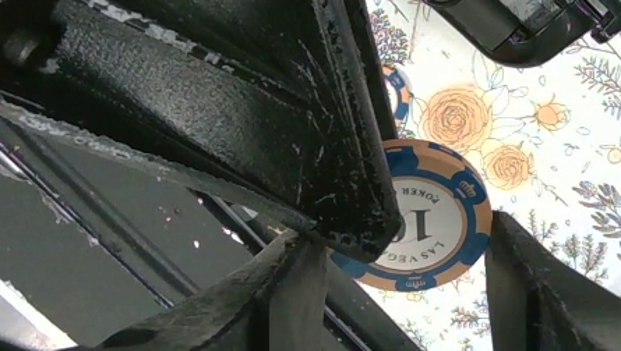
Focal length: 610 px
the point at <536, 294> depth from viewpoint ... 9.2 centimeters
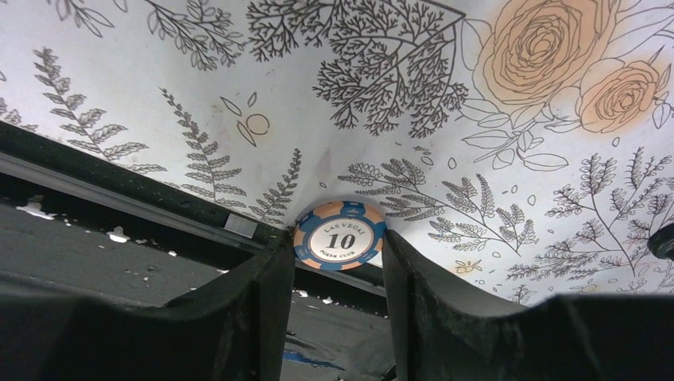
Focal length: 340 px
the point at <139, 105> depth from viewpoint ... 10.0 centimeters
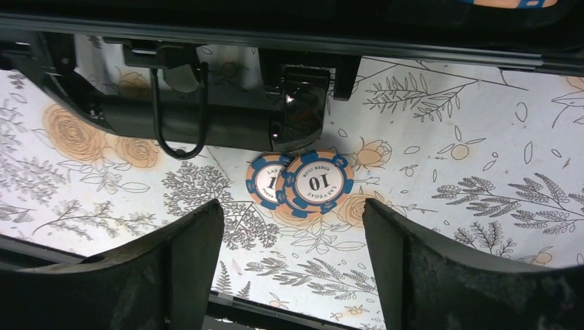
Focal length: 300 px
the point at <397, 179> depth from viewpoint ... 17.5 centimeters
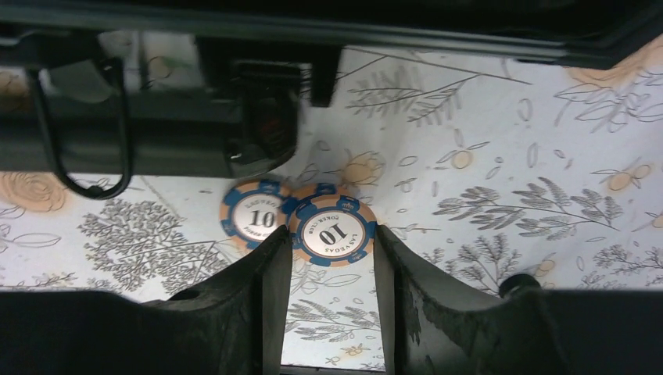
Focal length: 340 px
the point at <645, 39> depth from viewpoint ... 8.5 centimeters
